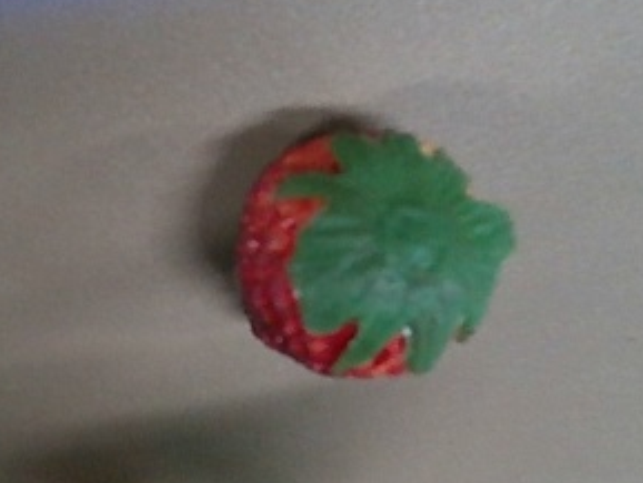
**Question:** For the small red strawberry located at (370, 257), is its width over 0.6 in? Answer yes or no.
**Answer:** Yes

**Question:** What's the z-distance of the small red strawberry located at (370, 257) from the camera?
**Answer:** Approximately 9.4 cm

